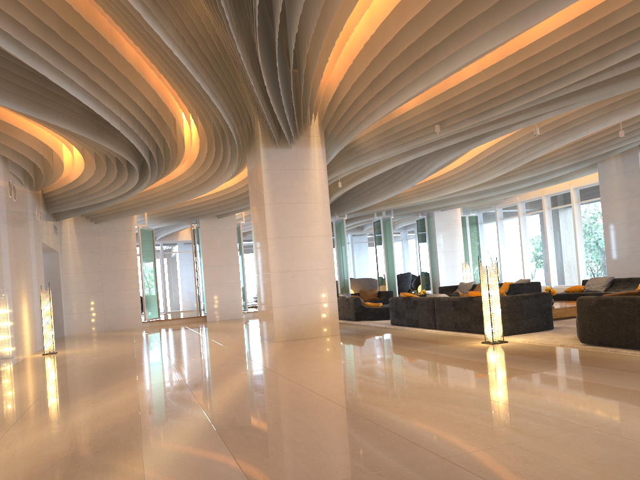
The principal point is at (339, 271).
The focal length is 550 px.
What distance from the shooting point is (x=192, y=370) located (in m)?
7.16

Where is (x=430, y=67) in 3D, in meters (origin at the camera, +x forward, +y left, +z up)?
(7.30, -1.21, 2.69)

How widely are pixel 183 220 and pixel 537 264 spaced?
13.0 meters

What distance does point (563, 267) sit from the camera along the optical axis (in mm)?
19467

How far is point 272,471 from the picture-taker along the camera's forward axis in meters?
2.97

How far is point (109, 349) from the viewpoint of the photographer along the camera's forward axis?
11315 mm

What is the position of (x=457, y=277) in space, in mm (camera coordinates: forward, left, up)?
(22479, -4785, -236)

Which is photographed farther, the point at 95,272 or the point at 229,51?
the point at 95,272

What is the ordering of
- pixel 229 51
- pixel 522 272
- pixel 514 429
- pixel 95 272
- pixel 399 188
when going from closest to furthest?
pixel 514 429 < pixel 229 51 < pixel 399 188 < pixel 95 272 < pixel 522 272

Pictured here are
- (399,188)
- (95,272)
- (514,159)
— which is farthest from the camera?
(95,272)

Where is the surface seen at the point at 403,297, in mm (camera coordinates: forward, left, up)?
(10985, -1273, -499)

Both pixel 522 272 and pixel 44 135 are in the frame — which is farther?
pixel 522 272

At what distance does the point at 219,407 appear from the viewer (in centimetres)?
471

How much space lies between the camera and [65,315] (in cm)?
1765

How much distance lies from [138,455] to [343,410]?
1.51 m

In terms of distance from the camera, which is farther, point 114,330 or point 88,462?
point 114,330

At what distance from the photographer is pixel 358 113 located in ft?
30.0

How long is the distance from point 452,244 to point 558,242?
4273 millimetres

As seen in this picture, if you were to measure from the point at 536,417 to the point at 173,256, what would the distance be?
24.2 m

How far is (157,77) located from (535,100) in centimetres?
575

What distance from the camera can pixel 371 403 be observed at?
4.42 metres

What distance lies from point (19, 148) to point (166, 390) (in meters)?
6.67

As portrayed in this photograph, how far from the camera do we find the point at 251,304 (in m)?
24.5
